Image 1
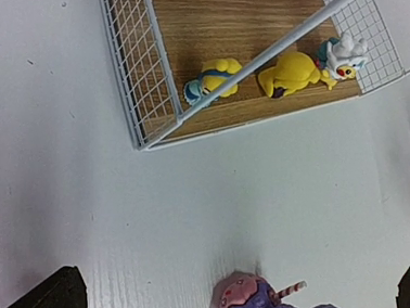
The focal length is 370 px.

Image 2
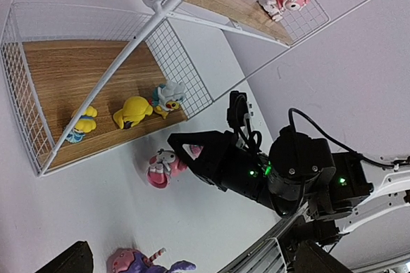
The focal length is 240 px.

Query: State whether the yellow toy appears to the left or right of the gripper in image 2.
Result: Left
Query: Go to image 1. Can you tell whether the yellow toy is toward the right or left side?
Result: Right
